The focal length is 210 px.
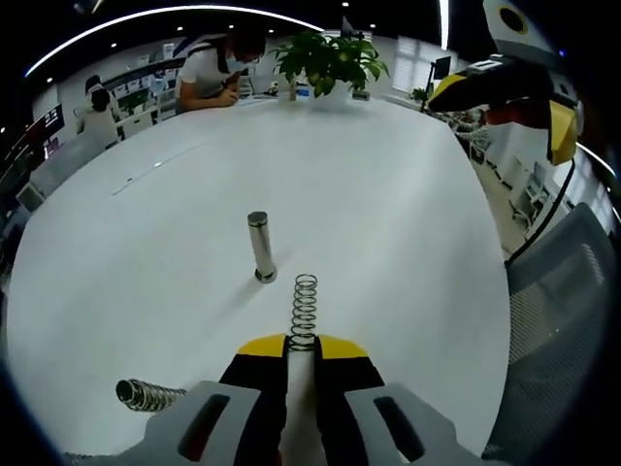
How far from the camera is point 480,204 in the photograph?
264 mm

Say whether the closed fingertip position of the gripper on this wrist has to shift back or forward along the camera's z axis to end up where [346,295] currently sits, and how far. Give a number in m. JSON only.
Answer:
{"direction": "forward", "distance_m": 0.029}

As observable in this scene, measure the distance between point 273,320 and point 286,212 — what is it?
0.114 metres

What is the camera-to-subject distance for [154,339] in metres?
0.106

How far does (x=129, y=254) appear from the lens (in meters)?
0.155

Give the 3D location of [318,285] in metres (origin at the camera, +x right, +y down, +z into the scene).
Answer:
(0.009, 0.032, 0.150)

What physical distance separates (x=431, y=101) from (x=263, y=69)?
6863mm

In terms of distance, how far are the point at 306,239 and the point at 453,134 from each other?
44.98 inches

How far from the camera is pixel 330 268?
16.1 cm

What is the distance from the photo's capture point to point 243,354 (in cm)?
7.8

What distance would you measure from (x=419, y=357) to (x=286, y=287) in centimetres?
11.0

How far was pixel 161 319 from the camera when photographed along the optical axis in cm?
11.8

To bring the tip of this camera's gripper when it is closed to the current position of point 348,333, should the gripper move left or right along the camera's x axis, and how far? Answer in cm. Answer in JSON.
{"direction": "right", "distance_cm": 2.5}

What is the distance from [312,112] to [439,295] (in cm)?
66.1

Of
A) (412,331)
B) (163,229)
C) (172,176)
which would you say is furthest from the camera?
(172,176)

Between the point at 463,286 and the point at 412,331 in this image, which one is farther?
the point at 463,286

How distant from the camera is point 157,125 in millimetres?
611

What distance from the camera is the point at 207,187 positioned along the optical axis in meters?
0.236

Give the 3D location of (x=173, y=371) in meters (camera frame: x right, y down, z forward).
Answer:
(-0.088, 0.085, 0.094)

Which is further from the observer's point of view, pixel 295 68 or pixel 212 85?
pixel 212 85

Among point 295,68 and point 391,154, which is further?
point 295,68

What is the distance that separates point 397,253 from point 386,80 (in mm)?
5656

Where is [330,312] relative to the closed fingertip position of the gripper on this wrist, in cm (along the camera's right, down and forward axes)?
(1.3, -1.0, 2.0)

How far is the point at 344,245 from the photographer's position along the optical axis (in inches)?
7.06

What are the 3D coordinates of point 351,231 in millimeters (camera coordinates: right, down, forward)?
(43, -10, 192)

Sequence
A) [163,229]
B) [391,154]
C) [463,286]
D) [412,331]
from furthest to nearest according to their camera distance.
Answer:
[391,154], [163,229], [463,286], [412,331]

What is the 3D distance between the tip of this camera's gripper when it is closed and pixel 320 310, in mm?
25
